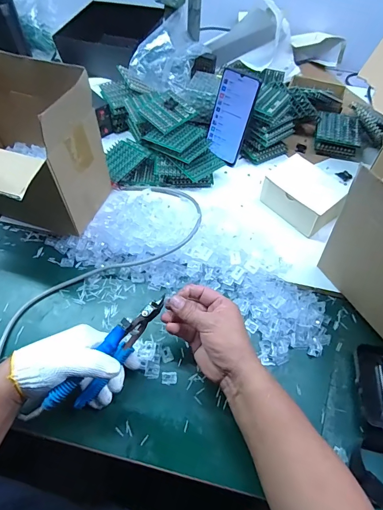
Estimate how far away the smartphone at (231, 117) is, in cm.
66.7
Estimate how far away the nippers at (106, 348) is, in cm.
44.6
